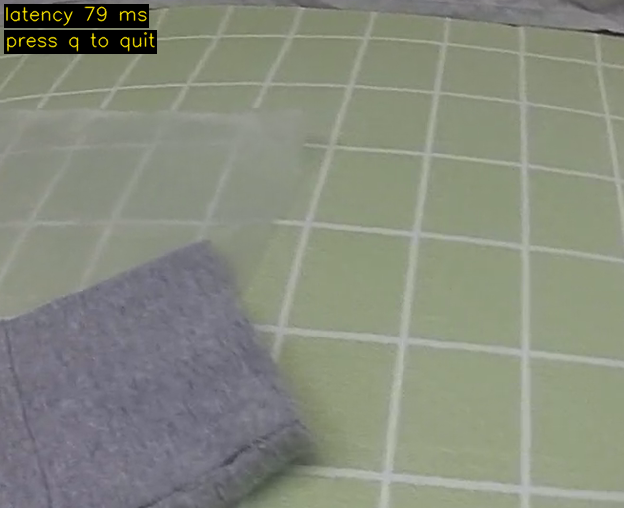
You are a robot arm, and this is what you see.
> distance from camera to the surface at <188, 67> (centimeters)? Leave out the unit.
34.7
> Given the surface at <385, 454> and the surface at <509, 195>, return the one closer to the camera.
surface at <385, 454>
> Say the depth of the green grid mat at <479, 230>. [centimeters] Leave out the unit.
25.3
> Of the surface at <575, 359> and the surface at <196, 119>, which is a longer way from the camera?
surface at <196, 119>
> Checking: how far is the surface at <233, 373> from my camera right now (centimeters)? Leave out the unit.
20.0
